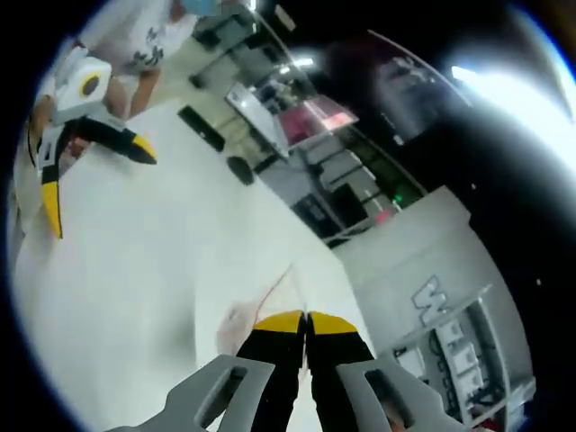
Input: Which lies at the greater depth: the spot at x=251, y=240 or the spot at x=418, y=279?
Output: the spot at x=418, y=279
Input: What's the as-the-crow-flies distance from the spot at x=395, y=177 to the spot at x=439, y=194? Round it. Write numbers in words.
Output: one hundred fourteen centimetres
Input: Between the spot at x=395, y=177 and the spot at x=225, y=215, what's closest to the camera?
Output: the spot at x=225, y=215
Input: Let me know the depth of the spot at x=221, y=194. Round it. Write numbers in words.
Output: thirty-nine centimetres
